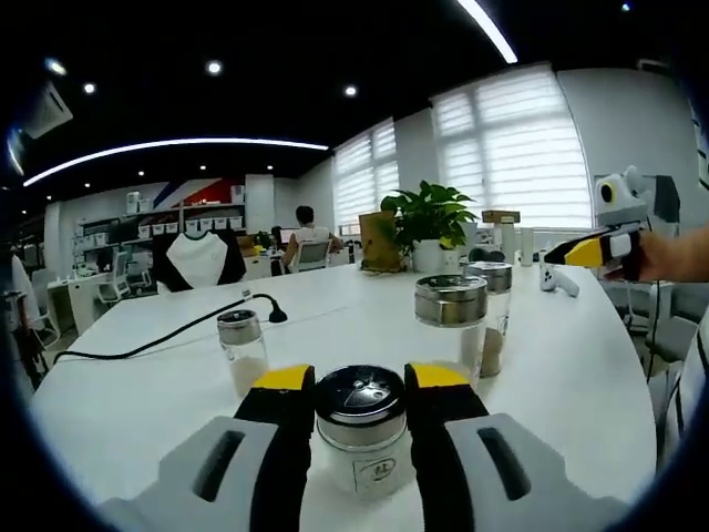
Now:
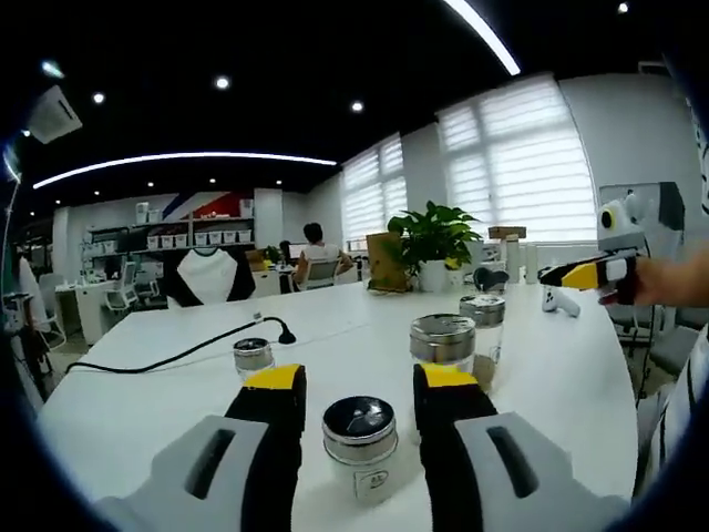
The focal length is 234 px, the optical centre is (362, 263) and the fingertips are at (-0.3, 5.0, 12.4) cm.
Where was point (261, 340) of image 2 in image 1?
[247, 312]
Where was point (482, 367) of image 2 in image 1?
[489, 339]
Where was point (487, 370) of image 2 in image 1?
[495, 342]
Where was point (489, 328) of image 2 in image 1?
[496, 295]
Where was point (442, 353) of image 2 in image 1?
[452, 312]
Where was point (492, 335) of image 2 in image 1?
[499, 302]
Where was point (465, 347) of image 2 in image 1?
[479, 306]
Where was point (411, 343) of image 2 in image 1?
[416, 303]
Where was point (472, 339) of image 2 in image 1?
[485, 298]
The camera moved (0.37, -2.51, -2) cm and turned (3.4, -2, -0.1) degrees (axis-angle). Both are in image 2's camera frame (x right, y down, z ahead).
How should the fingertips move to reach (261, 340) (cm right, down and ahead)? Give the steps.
In image 1: (247, 312)
Lens distortion: too large to triangulate
Estimated depth ≈ 23.7 cm
Right of the camera ≈ -11.4 cm
Down from the camera ≈ 8.8 cm
From the fingertips = (right, down, depth) - fingertips = (-11.4, 8.8, 23.7) - (-0.3, 5.0, 12.4) = (-11.1, 3.8, 11.3) cm
Between the fingers? no
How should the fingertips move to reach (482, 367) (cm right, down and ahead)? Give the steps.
In image 1: (489, 339)
Lens distortion: too large to triangulate
Estimated depth ≈ 21.2 cm
Right of the camera ≈ 13.1 cm
Down from the camera ≈ 11.3 cm
From the fingertips = (right, down, depth) - fingertips = (13.1, 11.3, 21.2) - (-0.3, 5.0, 12.4) = (13.4, 6.3, 8.8) cm
Between the fingers? no
